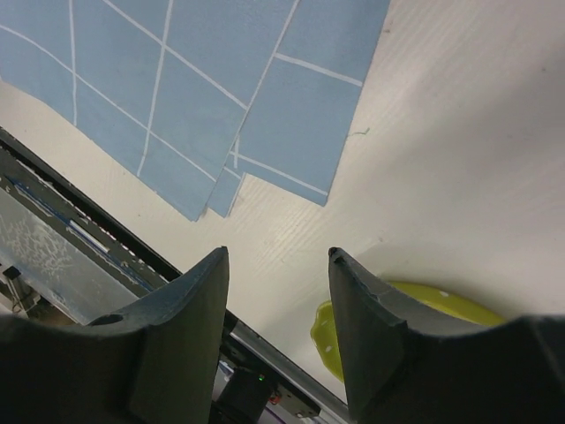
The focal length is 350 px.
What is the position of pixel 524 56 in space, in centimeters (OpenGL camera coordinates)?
(10.7, 6.9, -15.0)

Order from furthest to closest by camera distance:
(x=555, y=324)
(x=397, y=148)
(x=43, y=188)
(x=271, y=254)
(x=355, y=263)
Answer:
(x=43, y=188) > (x=271, y=254) > (x=397, y=148) > (x=355, y=263) > (x=555, y=324)

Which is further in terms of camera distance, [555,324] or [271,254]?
[271,254]

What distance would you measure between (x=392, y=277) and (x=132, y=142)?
0.843ft

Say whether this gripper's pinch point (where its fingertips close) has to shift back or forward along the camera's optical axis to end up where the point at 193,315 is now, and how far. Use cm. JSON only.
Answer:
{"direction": "back", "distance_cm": 6.1}

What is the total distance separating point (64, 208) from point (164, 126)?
0.295 m

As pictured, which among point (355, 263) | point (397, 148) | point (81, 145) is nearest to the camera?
point (355, 263)

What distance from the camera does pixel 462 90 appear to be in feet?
0.554

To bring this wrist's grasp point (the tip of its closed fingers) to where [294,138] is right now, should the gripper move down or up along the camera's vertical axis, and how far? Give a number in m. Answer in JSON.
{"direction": "up", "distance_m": 0.067}

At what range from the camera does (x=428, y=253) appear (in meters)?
0.240

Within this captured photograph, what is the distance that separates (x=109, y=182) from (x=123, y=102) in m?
0.125

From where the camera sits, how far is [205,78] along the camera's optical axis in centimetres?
23.6

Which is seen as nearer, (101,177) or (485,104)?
(485,104)

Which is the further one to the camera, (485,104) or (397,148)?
(397,148)

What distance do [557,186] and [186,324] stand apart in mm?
193

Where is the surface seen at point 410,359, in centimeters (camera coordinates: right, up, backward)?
(2.1, -2.3, -5.5)

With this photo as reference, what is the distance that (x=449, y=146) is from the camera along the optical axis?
0.619 feet

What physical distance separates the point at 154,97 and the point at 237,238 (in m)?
0.144

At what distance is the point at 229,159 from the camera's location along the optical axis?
0.894 ft

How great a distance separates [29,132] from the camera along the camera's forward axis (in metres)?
0.397

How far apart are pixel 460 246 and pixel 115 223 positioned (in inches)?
15.63

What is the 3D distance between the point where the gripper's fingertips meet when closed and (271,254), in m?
0.176

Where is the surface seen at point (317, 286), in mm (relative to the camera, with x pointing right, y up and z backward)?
(33, -68, -321)

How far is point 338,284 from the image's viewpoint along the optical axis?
0.121 meters

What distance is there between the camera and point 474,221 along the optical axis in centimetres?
21.0

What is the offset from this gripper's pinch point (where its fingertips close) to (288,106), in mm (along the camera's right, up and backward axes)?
(6, 85, -70)

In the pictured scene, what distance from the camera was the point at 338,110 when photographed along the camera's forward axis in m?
0.206
